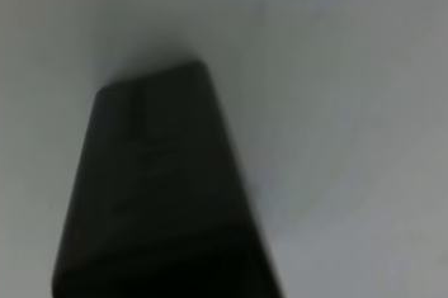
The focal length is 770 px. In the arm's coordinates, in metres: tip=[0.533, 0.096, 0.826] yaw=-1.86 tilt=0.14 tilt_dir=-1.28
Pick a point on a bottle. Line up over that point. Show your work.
Bottle: pixel (164, 228)
Going straight down, the gripper lands at: (235, 278)
Error right in the picture ≈ -0.011 m
Error up in the picture ≈ 0.005 m
Picture right, in the arm's axes = (cos(yaw), sin(yaw)) = (cos(-1.86), sin(-1.86)) = (-0.285, -0.958)
Picture up, in the arm's axes = (-sin(yaw), cos(yaw)) = (0.958, -0.285)
Move = error right * picture right + error up * picture up = -0.011 * (-0.285, -0.958) + 0.005 * (0.958, -0.285) = (0.008, 0.009) m
New position = tip + move = (0.533, 0.096) + (0.008, 0.009) = (0.541, 0.105) m
Distance to move = sqrt(0.008^2 + 0.009^2) = 0.012 m
Lined up before moving (within 0.02 m)? 0.012 < 0.02, so yes
